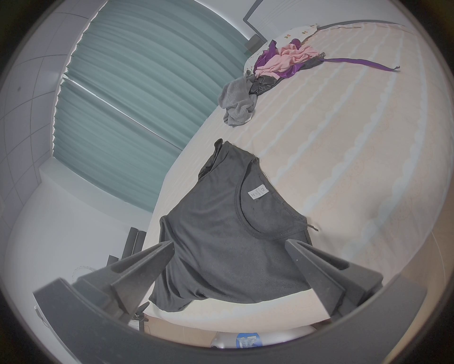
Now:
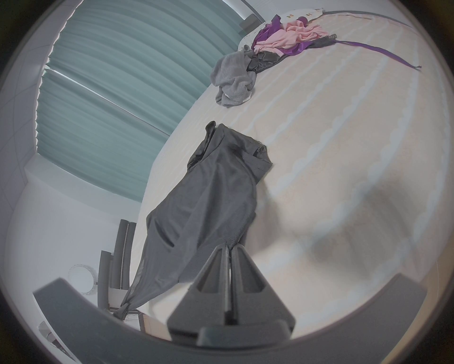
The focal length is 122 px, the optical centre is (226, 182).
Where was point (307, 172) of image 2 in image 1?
[286, 175]
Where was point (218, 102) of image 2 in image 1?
[225, 121]
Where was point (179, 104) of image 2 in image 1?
[190, 120]
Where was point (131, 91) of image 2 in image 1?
[146, 107]
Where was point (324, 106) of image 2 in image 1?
[303, 124]
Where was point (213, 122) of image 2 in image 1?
[221, 140]
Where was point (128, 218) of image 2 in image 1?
[138, 226]
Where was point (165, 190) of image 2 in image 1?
[178, 197]
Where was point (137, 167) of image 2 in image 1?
[149, 178]
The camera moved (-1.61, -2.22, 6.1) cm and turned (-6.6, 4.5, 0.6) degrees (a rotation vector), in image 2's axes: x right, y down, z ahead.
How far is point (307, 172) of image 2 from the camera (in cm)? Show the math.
In image 1: (286, 175)
Lens distortion: too large to triangulate
Estimated depth: about 13.5 cm
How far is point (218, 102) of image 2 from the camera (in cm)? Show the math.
In image 1: (225, 121)
Lens distortion: too large to triangulate
Estimated depth: about 44.2 cm
